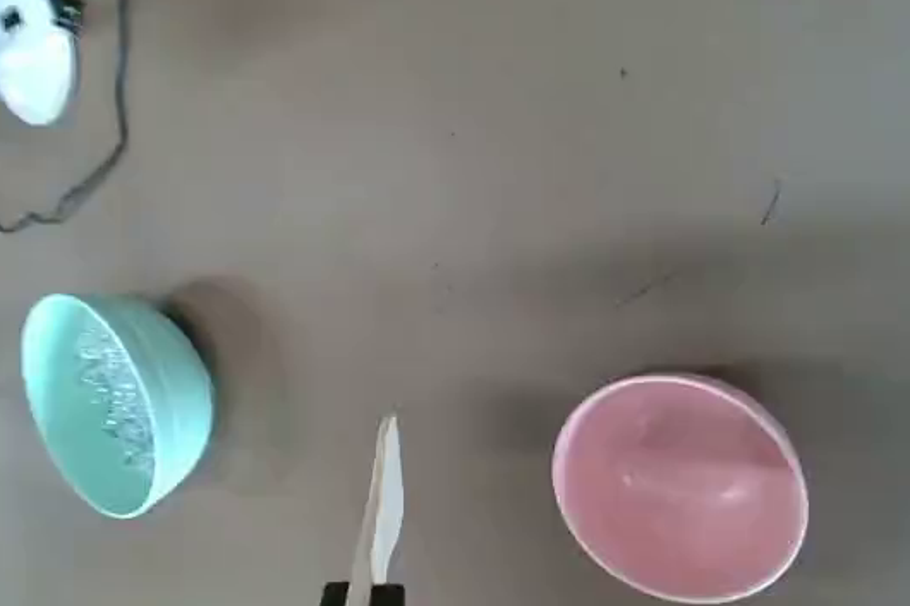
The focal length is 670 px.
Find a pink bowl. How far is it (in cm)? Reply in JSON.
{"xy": [679, 488], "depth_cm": 36.4}
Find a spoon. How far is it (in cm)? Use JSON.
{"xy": [373, 557], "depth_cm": 16.3}
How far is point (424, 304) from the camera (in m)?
0.447
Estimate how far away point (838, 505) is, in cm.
33.2
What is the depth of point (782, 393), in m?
0.333
